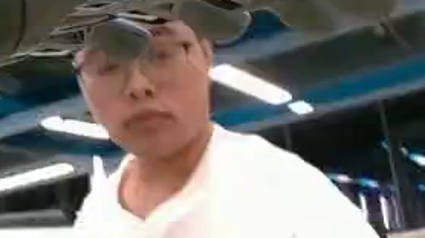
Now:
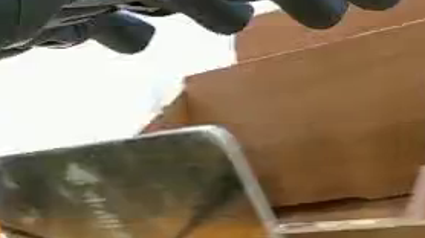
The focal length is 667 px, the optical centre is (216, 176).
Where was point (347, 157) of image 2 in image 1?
out of view
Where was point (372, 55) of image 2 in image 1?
out of view
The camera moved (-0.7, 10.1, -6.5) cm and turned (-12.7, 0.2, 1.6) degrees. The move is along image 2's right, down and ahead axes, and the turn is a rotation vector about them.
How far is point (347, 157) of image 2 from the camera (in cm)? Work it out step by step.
Same point in image 1: out of view, so can't triangulate
Depth by eye ≈ 20.5 cm
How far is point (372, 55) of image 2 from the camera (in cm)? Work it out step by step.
Same point in image 1: out of view, so can't triangulate
Depth by eye ≈ 19.4 cm
